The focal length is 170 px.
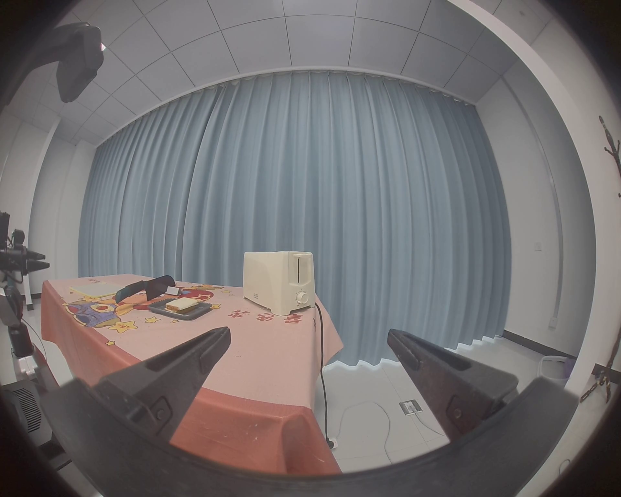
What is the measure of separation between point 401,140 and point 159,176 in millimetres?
2373

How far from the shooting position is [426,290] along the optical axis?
117.2 centimetres

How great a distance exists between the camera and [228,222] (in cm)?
123.7

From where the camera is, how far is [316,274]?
123.1 centimetres

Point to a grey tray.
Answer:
(194, 314)

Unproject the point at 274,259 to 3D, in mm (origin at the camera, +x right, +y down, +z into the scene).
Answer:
(-88, 27, 426)

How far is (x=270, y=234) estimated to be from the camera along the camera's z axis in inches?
48.43

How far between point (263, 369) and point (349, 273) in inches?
42.72

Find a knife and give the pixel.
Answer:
(141, 285)

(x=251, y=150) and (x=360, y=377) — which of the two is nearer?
(x=360, y=377)

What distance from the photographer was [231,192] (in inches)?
49.19

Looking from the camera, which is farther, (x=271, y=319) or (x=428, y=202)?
(x=428, y=202)

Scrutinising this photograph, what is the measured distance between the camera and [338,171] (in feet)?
4.082

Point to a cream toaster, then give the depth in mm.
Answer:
(279, 281), 409 mm

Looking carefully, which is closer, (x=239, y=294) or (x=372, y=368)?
(x=239, y=294)

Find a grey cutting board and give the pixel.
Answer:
[96,289]

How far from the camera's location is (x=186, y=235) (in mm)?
1227

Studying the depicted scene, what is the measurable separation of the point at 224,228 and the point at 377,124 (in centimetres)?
159.4

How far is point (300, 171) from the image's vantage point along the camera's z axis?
125.2cm

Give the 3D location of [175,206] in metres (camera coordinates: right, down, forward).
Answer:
(-1.228, -0.383, 1.270)

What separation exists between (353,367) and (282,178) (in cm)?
159.8
